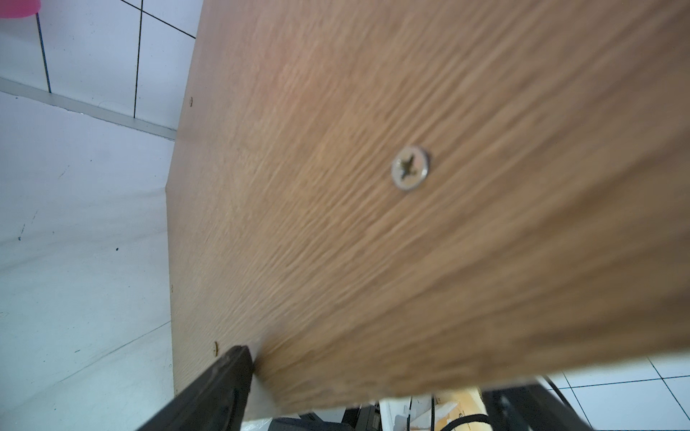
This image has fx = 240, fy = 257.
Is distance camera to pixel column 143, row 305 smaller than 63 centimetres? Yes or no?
yes
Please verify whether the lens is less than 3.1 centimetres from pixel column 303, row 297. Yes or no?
no
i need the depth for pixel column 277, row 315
The depth is 8.7 centimetres.
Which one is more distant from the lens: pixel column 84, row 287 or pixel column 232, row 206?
Looks like pixel column 84, row 287.
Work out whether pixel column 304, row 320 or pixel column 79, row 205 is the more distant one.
It's pixel column 79, row 205.
